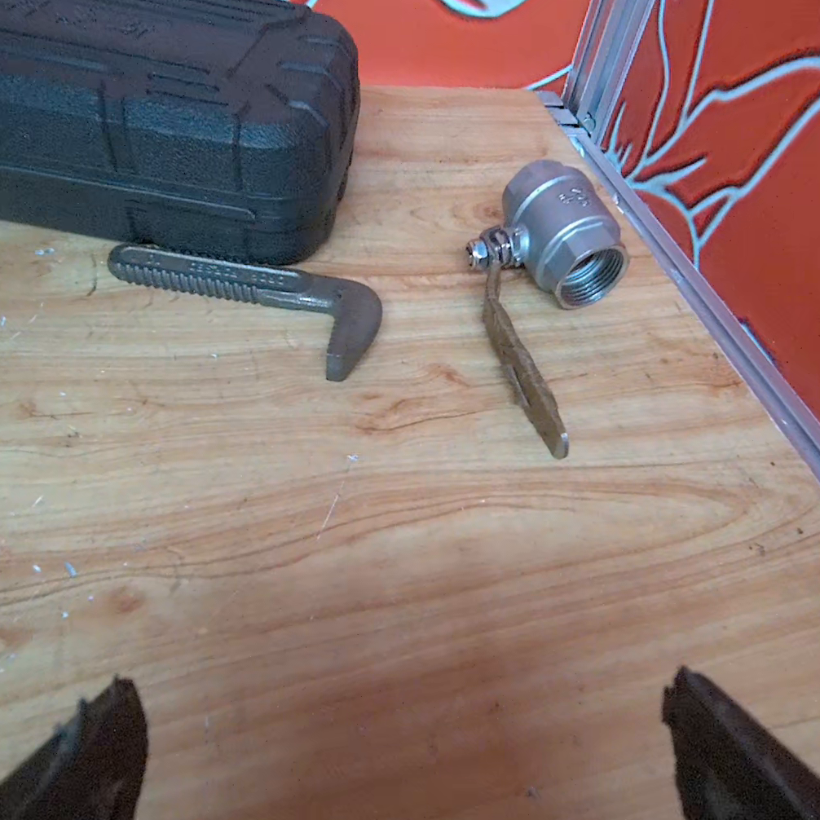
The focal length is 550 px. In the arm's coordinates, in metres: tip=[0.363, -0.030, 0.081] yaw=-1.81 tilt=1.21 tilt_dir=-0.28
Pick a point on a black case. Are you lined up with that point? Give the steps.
Black case: at (41, 87)
Going straight down, the gripper lands at: (378, 780)
Offset right in the image ≈ -0.139 m
Offset up in the image ≈ 0.198 m
Image right, in the arm's axes = (cos(yaw), sin(yaw)) = (cos(-1.81), sin(-1.81)) = (-0.237, -0.972)
Image up, in the arm's axes = (-sin(yaw), cos(yaw)) = (0.972, -0.237)
Move = offset right · image right + offset up · image up = -0.139 · (-0.237, -0.972) + 0.198 · (0.972, -0.237) = (0.225, 0.088) m
Goal = tip + move = (0.363, -0.030) + (0.225, 0.088) = (0.588, 0.058) m
Distance to move = √(0.225² + 0.088²) = 0.242 m
Lined up (within 0.02 m)? 0.242 ≥ 0.02, so no
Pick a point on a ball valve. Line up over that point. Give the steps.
Ball valve: at (563, 244)
Going straight down, the gripper lands at: (378, 780)
Offset right in the image ≈ 0.076 m
Offset up in the image ≈ 0.185 m
Image right, in the arm's axes = (cos(yaw), sin(yaw)) = (cos(-1.81), sin(-1.81)) = (-0.237, -0.972)
Image up, in the arm's axes = (-sin(yaw), cos(yaw)) = (0.972, -0.237)
Move = offset right · image right + offset up · image up = 0.076 · (-0.237, -0.972) + 0.185 · (0.972, -0.237) = (0.162, -0.118) m
Goal = tip + move = (0.363, -0.030) + (0.162, -0.118) = (0.525, -0.148) m
Distance to move = √(0.162² + (-0.118)²) = 0.200 m
Lined up already (within 0.02 m)? 0.200 ≥ 0.02, so no
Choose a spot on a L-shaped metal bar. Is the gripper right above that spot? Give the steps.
L-shaped metal bar: at (253, 291)
Going straight down, the gripper lands at: (378, 780)
Offset right in the image ≈ -0.060 m
Offset up in the image ≈ 0.166 m
Image right, in the arm's axes = (cos(yaw), sin(yaw)) = (cos(-1.81), sin(-1.81)) = (-0.237, -0.972)
Image up, in the arm's axes = (-sin(yaw), cos(yaw)) = (0.972, -0.237)
Move = offset right · image right + offset up · image up = -0.060 · (-0.237, -0.972) + 0.166 · (0.972, -0.237) = (0.176, 0.019) m
Goal = tip + move = (0.363, -0.030) + (0.176, 0.019) = (0.539, -0.011) m
Distance to move = √(0.176² + 0.019²) = 0.177 m
Lined up (within 0.02 m)? 0.177 ≥ 0.02, so no
